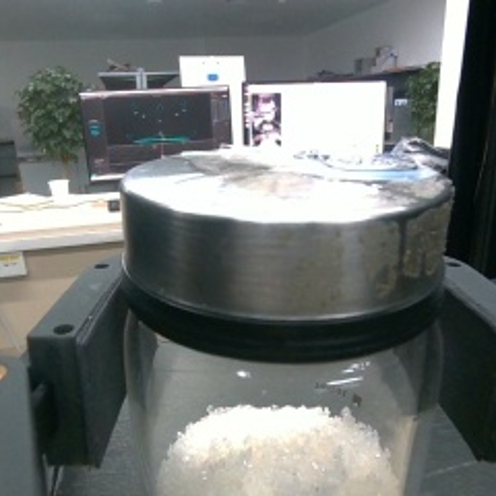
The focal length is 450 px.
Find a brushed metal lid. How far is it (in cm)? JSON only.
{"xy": [277, 236], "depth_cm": 6.1}
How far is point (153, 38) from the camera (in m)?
5.431
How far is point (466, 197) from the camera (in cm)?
128.9
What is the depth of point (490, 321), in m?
0.076
